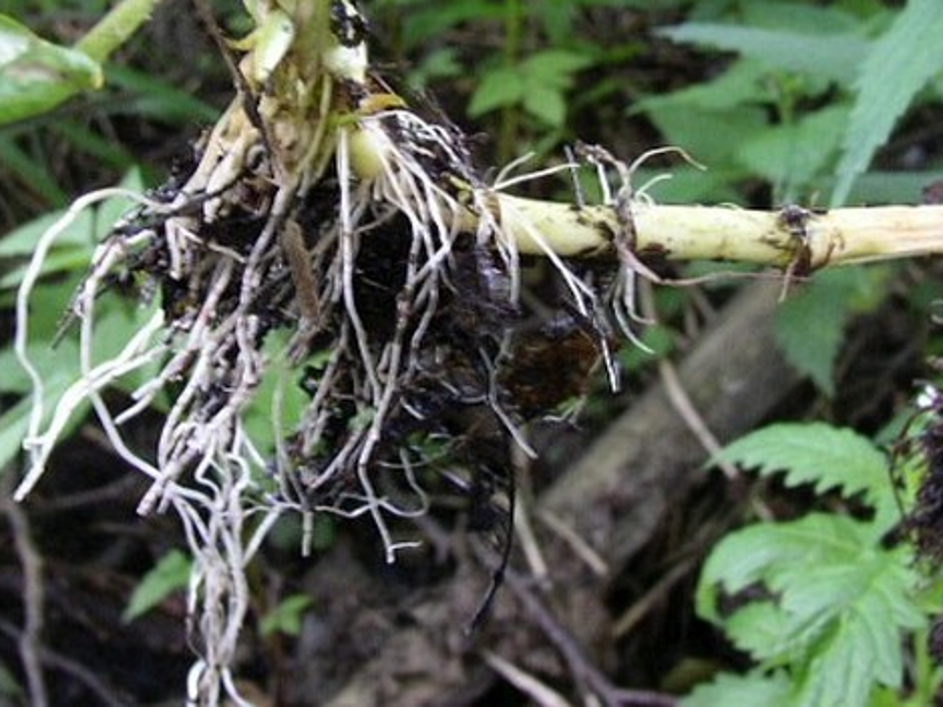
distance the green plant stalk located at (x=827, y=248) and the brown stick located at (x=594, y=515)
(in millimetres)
approximately 300 millimetres
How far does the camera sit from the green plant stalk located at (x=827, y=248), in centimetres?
approximately 47.9 centimetres
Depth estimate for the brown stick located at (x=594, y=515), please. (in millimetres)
approximately 758 millimetres
